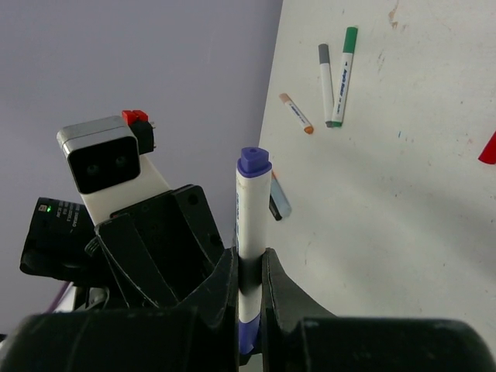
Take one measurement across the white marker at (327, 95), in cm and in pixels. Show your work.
Physical span ≈ 12.2 cm
Edge pixels: (322, 43), (330, 126)
Span in the image = √((330 - 322)² + (126 - 43)²) = 83 px
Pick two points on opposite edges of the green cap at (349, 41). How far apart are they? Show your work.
Physical span ≈ 2.9 cm
Edge pixels: (348, 52), (352, 27)
Span in the image = √((352 - 348)² + (52 - 27)²) = 25 px
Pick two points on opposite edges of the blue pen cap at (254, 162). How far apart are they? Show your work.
Physical span ≈ 1.1 cm
Edge pixels: (254, 147), (254, 177)
Span in the image = 177 - 147 = 30 px
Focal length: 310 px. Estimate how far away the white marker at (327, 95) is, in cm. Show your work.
Distance from the camera = focal length · physical span / span in the image = 310 · 12.2 / 83 = 45.6 cm
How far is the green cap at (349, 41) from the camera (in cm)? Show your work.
Distance from the camera = focal length · physical span / span in the image = 310 · 2.9 / 25 = 36.0 cm
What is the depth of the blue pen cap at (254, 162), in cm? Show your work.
Distance from the camera = focal length · physical span / span in the image = 310 · 1.1 / 30 = 11.4 cm
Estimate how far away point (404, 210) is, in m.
0.311
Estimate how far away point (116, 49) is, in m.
0.536
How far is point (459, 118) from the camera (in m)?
0.257
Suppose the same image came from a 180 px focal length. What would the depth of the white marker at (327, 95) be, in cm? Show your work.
Distance from the camera = focal length · physical span / span in the image = 180 · 12.2 / 83 = 26.5 cm
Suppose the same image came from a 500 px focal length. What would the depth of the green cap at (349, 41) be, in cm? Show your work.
Distance from the camera = focal length · physical span / span in the image = 500 · 2.9 / 25 = 58.0 cm
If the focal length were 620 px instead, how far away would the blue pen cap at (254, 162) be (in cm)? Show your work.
Distance from the camera = focal length · physical span / span in the image = 620 · 1.1 / 30 = 22.7 cm
